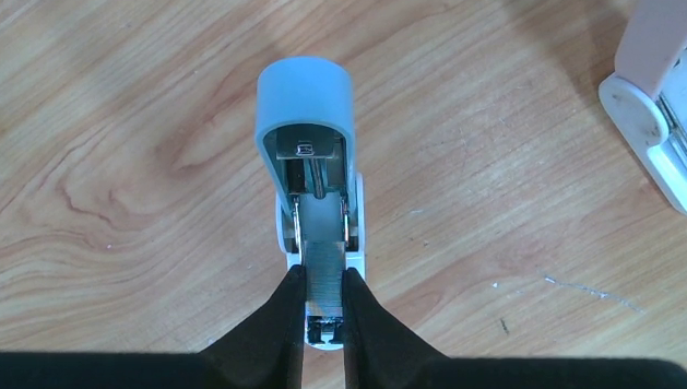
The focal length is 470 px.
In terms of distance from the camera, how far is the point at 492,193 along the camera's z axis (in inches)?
6.64

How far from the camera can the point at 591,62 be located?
0.160 m

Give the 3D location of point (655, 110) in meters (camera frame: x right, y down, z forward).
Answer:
(0.089, -0.024, 0.137)

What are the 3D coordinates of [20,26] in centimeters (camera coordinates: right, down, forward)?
(-11.2, -5.8, 16.0)

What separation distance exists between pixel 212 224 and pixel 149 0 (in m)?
0.079

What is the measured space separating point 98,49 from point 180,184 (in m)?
0.053

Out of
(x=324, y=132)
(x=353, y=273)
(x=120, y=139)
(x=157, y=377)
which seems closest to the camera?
(x=157, y=377)

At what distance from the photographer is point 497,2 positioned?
0.157 m

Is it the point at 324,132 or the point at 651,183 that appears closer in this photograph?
the point at 324,132

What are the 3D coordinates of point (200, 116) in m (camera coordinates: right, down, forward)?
(-0.050, -0.027, 0.165)

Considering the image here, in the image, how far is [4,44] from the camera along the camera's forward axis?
0.528 feet

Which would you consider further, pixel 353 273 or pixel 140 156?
pixel 140 156

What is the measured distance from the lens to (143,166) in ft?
0.552

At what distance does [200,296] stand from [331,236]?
0.064 m

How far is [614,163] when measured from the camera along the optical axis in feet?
0.545

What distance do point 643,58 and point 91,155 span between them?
177mm

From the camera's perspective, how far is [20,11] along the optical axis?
0.159 meters

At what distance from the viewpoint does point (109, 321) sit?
0.589 feet

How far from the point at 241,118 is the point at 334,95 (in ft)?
0.243

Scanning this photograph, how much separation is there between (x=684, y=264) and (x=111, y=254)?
0.211 metres

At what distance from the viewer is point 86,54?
161 millimetres

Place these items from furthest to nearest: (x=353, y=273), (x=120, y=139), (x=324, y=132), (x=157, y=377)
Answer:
(x=120, y=139)
(x=353, y=273)
(x=324, y=132)
(x=157, y=377)
